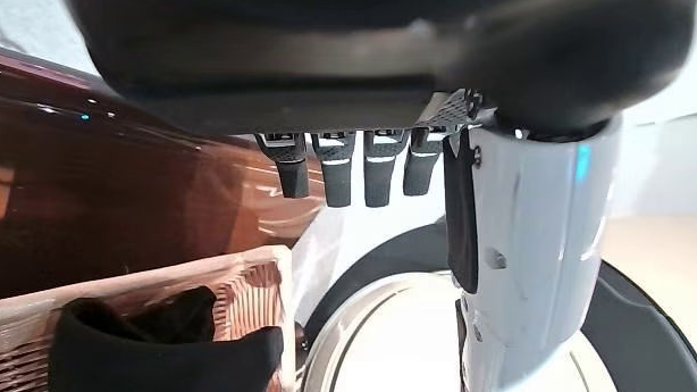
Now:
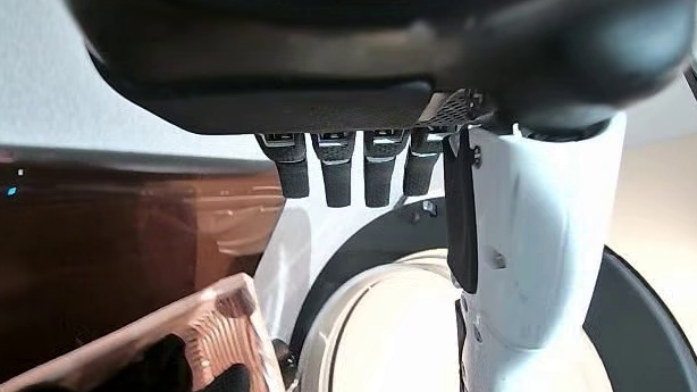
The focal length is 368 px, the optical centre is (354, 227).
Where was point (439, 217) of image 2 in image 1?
hidden
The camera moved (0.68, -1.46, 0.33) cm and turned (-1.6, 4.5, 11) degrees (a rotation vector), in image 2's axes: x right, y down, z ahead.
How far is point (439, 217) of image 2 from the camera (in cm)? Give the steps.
Match in image 1: hidden, so can't triangulate
Estimated depth ≈ 44.8 cm
